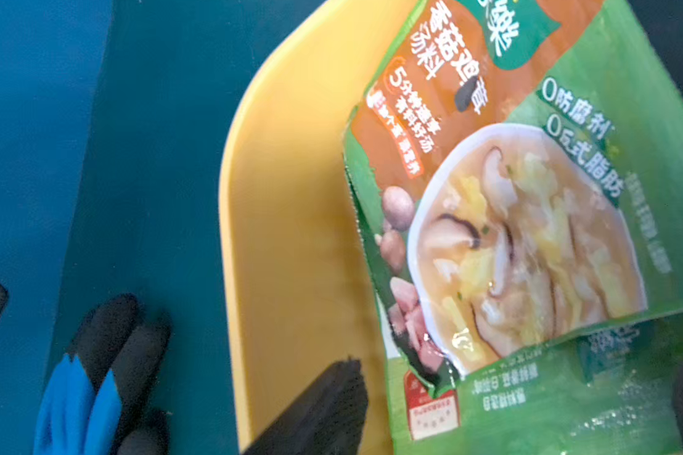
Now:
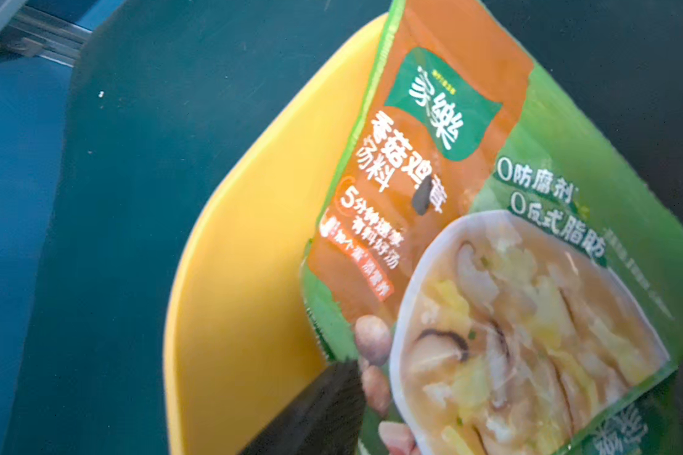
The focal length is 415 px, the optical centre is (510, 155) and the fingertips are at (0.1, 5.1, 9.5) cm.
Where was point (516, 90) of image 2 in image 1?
[581, 14]
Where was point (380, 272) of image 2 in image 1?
[414, 152]
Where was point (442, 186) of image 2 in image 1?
[485, 89]
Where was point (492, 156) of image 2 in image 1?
[540, 74]
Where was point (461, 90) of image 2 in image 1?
[523, 0]
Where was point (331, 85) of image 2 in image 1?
out of view
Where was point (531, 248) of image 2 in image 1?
[555, 170]
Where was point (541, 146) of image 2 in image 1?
[588, 76]
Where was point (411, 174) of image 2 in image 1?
[459, 70]
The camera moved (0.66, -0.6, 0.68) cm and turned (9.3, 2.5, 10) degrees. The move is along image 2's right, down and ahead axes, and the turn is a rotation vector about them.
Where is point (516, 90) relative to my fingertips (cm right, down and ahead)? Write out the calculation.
Match in image 1: (581, 14)
Lens distortion: small, but non-square pixels can throw off triangulation
Depth by eye ≈ 11.5 cm
Right of the camera = (x - centre x) × depth / focal length = (516 - 510) × 11.5 / 415 = 0.2 cm
Down from the camera = (y - centre y) × depth / focal length = (90 - 155) × 11.5 / 415 = -1.8 cm
Offset = (right, down, depth) - fingertips = (0.2, -1.8, 11.5) - (0.1, 5.1, 9.5) = (0.1, -6.9, 2.0) cm
If I closed now, would that point be between the fingertips? no
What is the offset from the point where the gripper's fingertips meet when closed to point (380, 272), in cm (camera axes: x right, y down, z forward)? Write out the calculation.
Match in image 1: (414, 152)
Lens distortion: small, but non-square pixels can throw off triangulation
Depth by eye ≈ 12.8 cm
Right of the camera ≈ -4.0 cm
Down from the camera ≈ 3.4 cm
Offset = (right, down, depth) - fingertips = (-4.0, 3.4, 12.8) - (0.1, 5.1, 9.5) = (-4.1, -1.7, 3.3) cm
If I closed now, would that point be between the fingertips? no
